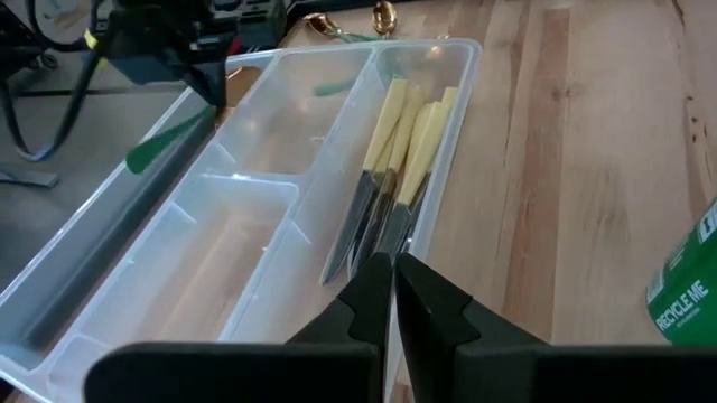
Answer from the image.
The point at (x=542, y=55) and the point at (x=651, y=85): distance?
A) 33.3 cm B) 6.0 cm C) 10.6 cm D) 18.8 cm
C)
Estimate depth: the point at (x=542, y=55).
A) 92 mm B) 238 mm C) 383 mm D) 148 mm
C)
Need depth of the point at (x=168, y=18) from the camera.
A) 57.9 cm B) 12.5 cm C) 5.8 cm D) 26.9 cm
D)
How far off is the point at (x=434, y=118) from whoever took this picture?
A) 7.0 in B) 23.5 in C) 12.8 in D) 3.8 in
C)
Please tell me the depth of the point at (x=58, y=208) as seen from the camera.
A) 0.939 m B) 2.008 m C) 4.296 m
B)
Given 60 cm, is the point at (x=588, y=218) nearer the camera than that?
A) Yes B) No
A)
